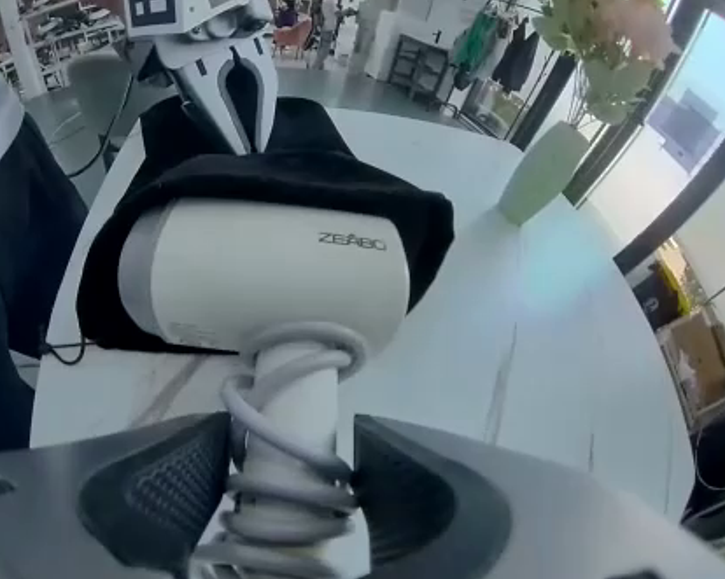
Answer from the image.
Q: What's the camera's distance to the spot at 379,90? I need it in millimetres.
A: approximately 3005 millimetres
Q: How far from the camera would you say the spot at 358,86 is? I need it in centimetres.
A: approximately 291.3 centimetres
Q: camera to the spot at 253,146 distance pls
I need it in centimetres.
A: approximately 21.0 centimetres
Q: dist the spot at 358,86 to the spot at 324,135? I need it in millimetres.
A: approximately 3566 millimetres
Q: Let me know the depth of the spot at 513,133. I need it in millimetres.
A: approximately 2574 millimetres
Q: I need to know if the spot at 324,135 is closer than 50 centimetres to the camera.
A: yes
